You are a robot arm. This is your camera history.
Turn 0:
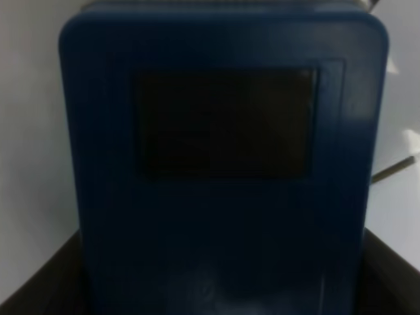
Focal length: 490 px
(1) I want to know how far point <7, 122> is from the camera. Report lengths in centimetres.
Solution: 12.0 centimeters
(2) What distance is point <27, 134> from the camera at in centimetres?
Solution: 12.1 centimeters
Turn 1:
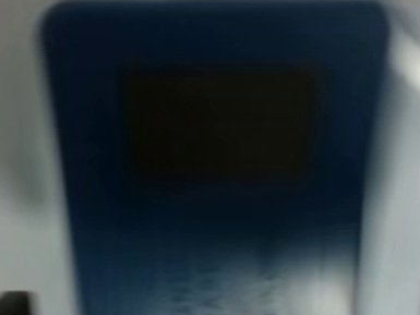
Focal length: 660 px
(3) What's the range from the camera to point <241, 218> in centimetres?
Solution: 11.4 centimeters
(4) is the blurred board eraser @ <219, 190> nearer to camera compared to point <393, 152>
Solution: yes
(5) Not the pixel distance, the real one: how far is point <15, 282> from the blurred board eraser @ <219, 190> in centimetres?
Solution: 5.9 centimeters
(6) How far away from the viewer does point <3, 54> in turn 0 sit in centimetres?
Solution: 11.3 centimeters
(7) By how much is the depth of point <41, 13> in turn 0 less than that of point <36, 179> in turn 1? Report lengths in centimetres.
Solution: 3.1 centimeters
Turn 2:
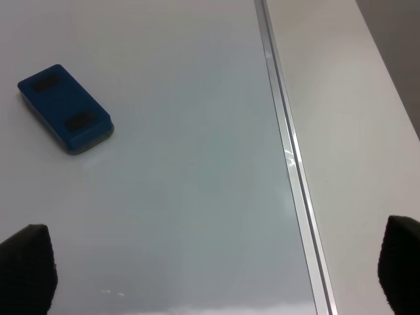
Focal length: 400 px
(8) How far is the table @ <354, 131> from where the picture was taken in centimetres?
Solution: 46.5 centimeters
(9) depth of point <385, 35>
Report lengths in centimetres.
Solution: 79.2 centimeters
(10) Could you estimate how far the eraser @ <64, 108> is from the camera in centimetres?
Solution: 42.6 centimeters
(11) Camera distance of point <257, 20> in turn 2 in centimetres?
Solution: 58.5 centimeters
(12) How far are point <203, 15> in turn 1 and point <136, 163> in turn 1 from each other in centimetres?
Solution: 2.6 centimeters
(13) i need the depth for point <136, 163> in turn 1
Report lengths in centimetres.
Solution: 11.0 centimeters
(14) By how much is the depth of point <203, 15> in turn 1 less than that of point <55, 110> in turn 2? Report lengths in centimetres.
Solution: 32.1 centimeters
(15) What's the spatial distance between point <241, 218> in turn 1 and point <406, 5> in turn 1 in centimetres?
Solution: 5.6 centimeters
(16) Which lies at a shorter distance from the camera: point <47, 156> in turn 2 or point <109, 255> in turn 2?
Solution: point <109, 255> in turn 2
